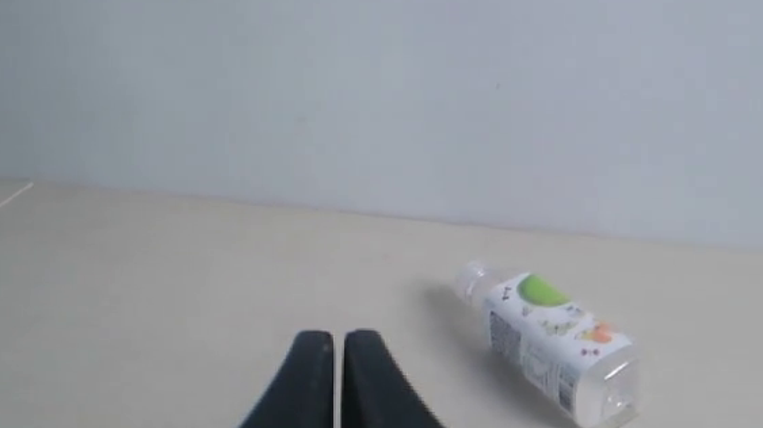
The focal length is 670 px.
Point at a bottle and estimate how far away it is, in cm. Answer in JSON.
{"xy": [552, 344], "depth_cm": 49.6}
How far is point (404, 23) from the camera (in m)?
0.652
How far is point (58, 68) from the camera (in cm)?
89.1
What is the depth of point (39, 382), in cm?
64.7
